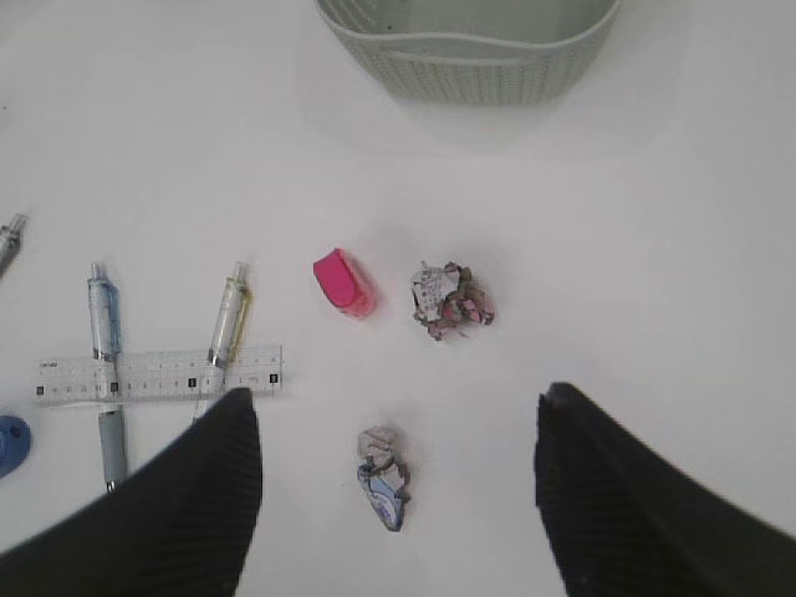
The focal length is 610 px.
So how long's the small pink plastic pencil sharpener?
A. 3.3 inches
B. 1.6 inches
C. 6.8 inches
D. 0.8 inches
B
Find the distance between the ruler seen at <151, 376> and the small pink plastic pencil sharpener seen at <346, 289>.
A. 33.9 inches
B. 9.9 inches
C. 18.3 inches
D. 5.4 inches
D
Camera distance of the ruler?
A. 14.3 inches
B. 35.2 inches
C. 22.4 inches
A
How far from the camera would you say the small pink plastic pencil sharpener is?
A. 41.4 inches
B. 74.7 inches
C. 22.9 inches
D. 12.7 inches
D
